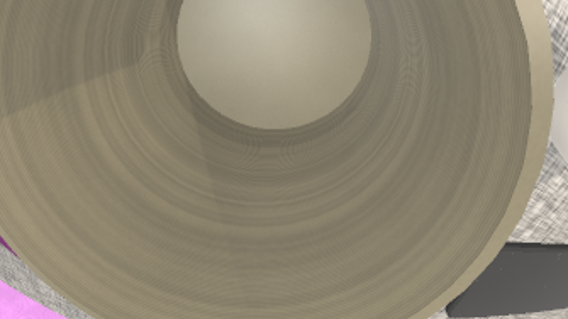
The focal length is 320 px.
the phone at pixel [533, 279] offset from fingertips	18 centimeters right, then 7 centimeters down, then 3 centimeters forward
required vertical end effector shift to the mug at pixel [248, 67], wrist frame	6 centimeters up
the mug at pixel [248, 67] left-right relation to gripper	left
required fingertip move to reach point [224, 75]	2 centimeters left, then 6 centimeters up, then 4 centimeters forward
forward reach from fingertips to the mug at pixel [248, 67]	4 centimeters
